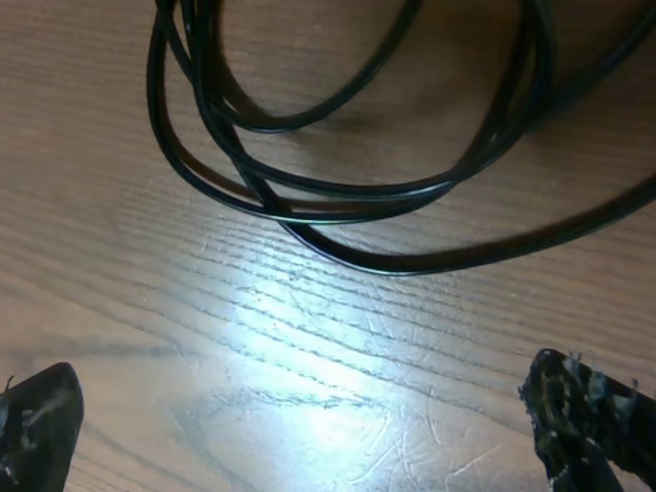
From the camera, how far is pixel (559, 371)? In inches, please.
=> 3.5 inches
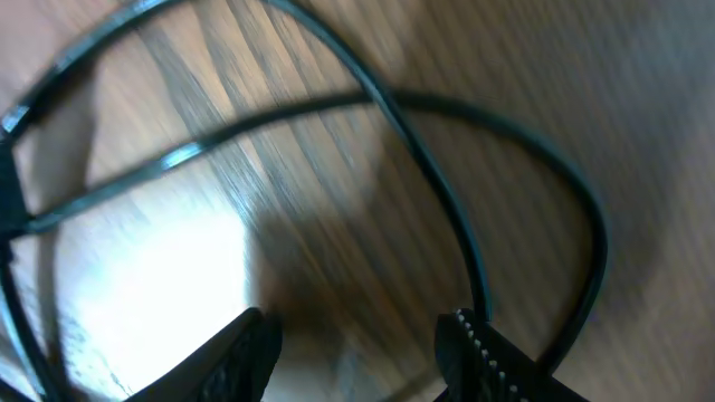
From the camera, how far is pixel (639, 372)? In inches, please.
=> 4.4 inches
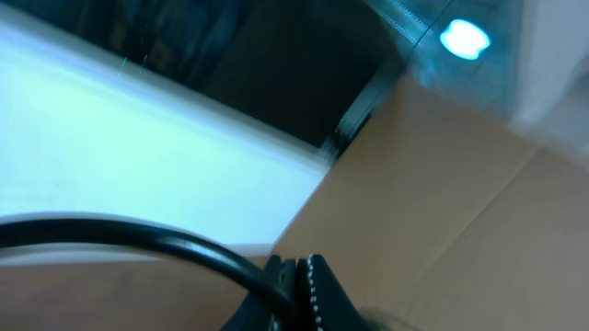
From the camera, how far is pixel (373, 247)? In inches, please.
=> 32.9 inches
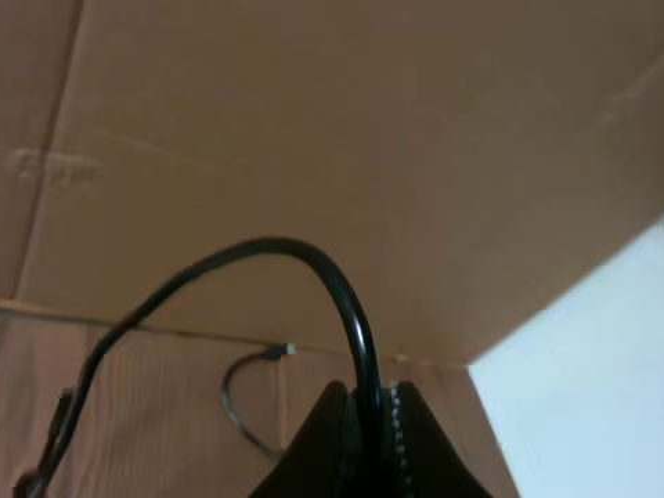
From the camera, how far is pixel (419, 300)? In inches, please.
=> 21.2 inches
